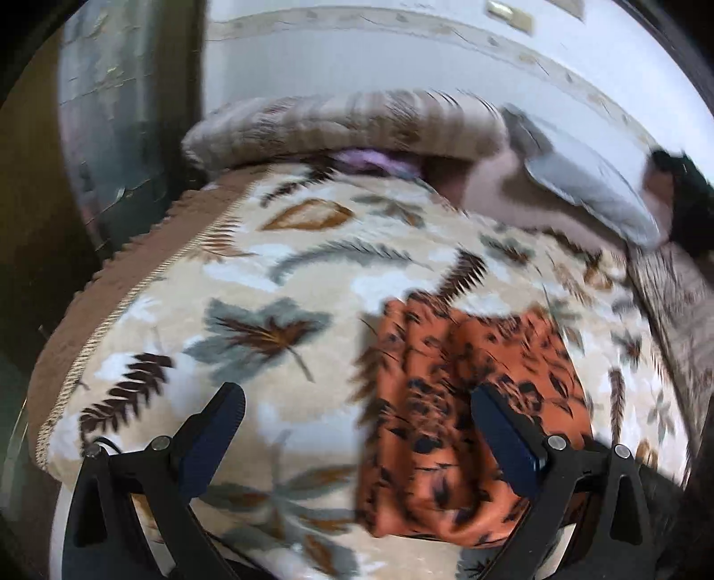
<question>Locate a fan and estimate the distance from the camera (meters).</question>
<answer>not found</answer>
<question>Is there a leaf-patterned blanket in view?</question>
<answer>yes</answer>
